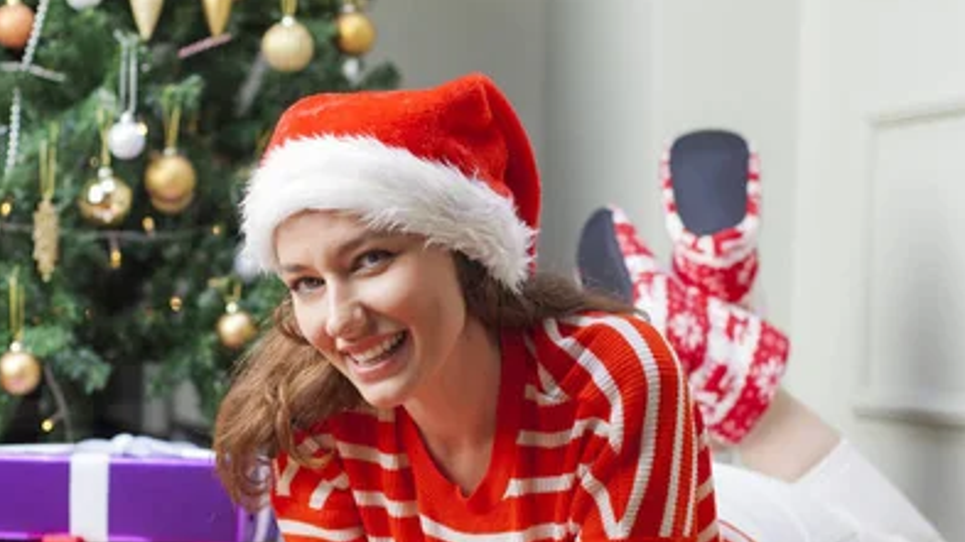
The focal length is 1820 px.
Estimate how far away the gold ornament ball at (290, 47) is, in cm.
278.3
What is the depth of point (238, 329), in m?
2.779
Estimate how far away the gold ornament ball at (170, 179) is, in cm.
273.6
